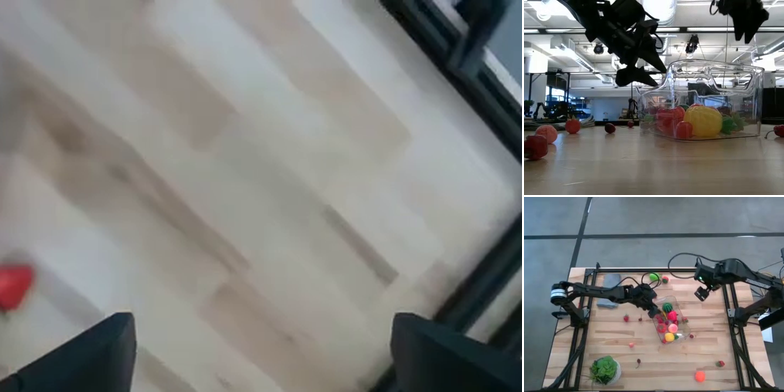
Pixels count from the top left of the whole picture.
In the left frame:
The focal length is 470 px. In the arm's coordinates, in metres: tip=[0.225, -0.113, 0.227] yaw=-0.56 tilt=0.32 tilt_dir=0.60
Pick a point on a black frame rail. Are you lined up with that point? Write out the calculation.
Black frame rail: pixel (491, 284)
Spot straight below the gripper: (204, 257)
Offset right in the picture ≈ 0.231 m
Offset up in the picture ≈ -0.022 m
Picture right, in the arm's axes = (cos(yaw), sin(yaw)) = (cos(-0.56), sin(-0.56)) = (0.847, -0.531)
Picture up, in the arm's axes = (-sin(yaw), cos(yaw)) = (0.531, 0.847)
Move = offset right * picture right + offset up * picture up = 0.231 * (0.847, -0.531) + (-0.022) * (0.531, 0.847) = (0.184, -0.141) m
Goal = tip + move = (0.225, -0.113) + (0.184, -0.141) = (0.409, -0.254) m
Distance to move = sqrt(0.184^2 + (-0.141)^2) = 0.232 m
Lined up (within 0.02 m)? 0.232 >= 0.02, so no
